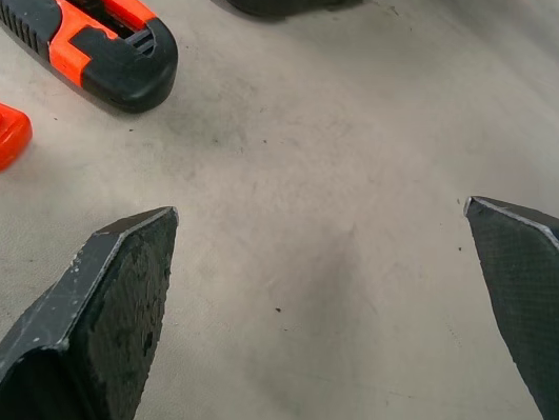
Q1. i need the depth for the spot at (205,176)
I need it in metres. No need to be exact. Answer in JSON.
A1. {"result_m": 0.13}

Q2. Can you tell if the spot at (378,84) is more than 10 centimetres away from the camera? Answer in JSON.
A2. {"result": true}

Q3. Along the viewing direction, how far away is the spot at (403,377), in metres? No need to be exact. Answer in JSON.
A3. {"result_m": 0.13}

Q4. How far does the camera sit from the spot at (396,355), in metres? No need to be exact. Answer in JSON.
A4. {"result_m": 0.13}

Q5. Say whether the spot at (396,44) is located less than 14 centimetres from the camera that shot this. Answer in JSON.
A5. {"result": false}

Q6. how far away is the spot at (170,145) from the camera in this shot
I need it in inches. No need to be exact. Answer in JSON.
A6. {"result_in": 5}

